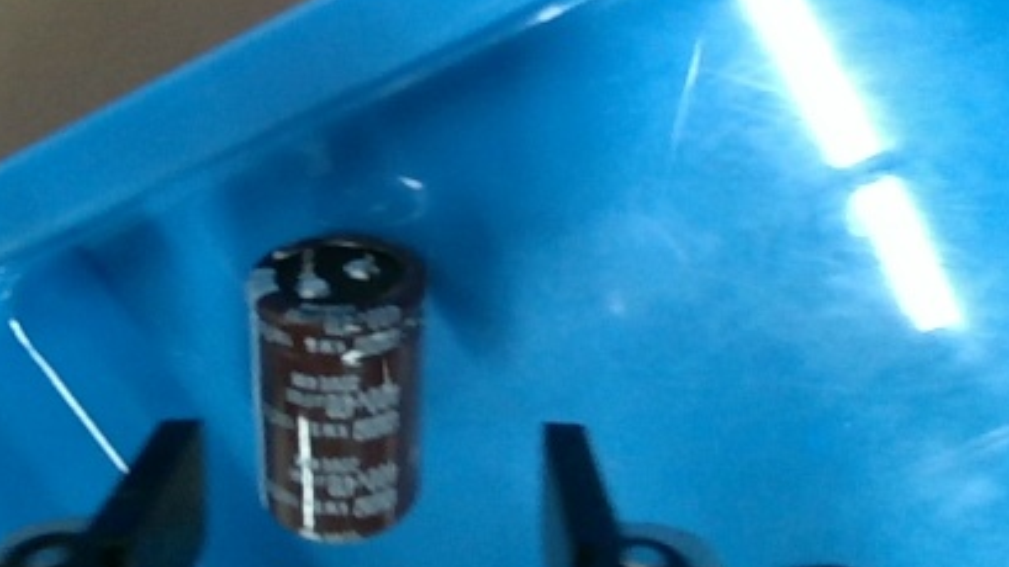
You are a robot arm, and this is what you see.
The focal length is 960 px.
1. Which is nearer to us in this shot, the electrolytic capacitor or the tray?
The tray
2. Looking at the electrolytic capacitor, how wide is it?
2.5 centimetres
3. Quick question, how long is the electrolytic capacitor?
4.8 centimetres
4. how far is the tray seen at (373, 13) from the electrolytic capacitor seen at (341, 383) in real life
5.6 centimetres
